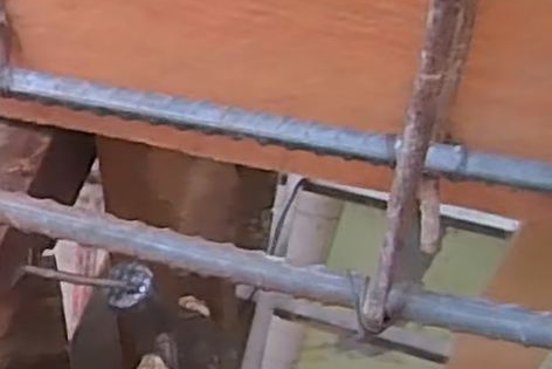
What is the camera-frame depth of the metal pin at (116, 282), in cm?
37.0
